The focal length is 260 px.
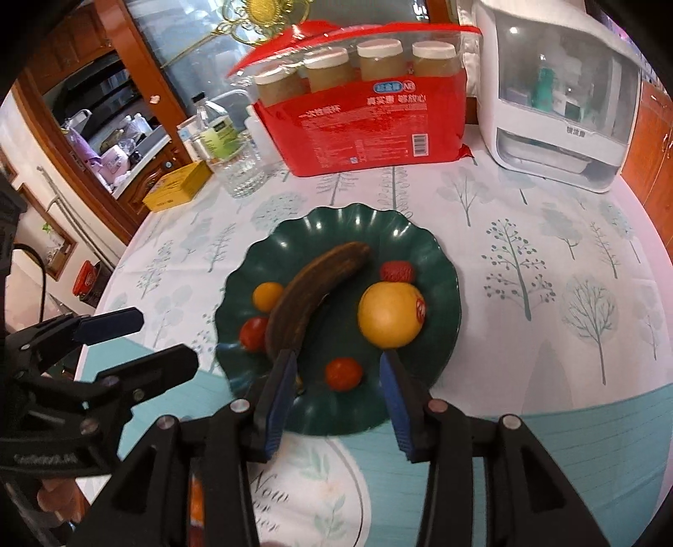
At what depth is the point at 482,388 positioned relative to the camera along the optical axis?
0.179 metres

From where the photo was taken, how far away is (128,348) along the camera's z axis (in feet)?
1.008

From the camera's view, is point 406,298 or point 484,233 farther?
point 484,233

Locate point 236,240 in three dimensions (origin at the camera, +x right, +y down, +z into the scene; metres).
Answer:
(-0.148, -0.071, 0.350)

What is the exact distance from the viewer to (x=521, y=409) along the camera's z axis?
158mm

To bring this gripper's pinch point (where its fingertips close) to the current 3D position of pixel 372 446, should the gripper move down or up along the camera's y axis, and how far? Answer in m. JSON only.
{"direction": "down", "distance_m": 0.091}

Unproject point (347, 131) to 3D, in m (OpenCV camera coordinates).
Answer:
(0.013, -0.213, 0.299)

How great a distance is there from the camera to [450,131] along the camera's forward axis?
280mm

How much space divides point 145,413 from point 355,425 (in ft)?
0.928

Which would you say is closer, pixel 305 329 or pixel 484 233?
pixel 305 329

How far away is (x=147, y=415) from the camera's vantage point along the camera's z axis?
0.781 ft

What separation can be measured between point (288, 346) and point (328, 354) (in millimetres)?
37

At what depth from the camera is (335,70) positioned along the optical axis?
0.731 ft

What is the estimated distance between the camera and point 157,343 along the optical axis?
0.961 ft

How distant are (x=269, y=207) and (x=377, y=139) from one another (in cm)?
19.0

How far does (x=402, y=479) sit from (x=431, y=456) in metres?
0.139

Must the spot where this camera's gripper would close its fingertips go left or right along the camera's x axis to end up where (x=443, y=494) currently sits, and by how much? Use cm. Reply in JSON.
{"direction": "right", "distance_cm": 2.4}

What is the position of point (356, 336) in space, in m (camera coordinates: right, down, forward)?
(0.017, 0.042, 0.226)

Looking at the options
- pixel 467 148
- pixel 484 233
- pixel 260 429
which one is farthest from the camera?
pixel 467 148

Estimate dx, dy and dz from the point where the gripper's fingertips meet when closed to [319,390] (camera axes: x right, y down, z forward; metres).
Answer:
(-0.017, 0.050, 0.080)

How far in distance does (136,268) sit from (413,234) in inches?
20.57

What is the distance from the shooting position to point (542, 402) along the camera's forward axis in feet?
0.500

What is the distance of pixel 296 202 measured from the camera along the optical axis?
36.0cm

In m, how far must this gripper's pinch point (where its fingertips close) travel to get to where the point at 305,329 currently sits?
0.097

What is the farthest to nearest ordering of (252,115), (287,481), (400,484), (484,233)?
(252,115) > (484,233) > (287,481) > (400,484)

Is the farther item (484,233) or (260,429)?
(484,233)

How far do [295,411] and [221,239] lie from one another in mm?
284
